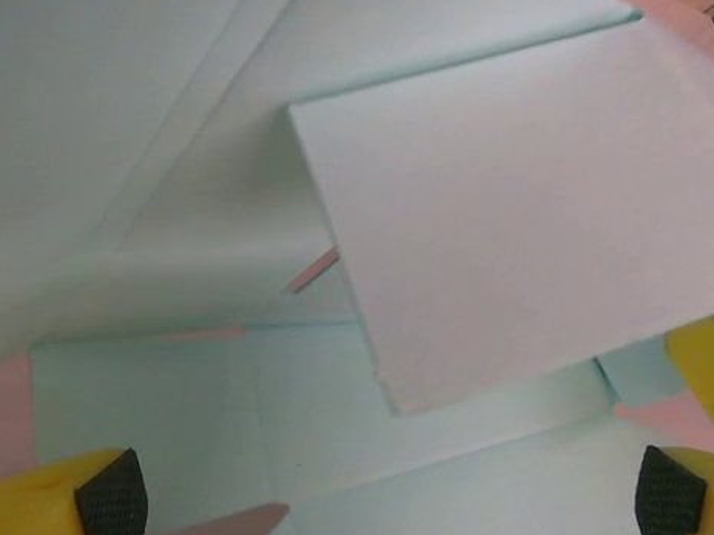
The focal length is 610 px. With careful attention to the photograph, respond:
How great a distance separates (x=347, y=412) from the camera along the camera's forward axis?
220mm

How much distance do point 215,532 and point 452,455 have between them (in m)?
0.096

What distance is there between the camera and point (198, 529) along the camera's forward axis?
0.182m

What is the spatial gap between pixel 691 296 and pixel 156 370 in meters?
0.162

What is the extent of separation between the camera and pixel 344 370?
0.227 metres

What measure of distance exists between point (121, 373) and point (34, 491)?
114 millimetres

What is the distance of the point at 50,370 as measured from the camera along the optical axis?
7.08 inches

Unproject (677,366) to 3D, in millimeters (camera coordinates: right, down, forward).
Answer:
(104, 32, 192)

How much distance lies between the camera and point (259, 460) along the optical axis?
0.652 feet

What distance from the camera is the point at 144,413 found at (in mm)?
187

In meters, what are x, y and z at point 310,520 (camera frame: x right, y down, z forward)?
(-0.015, 0.082, 0.199)

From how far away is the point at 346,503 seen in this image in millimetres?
207

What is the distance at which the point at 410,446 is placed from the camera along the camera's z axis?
0.228 metres

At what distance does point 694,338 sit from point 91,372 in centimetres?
18.5
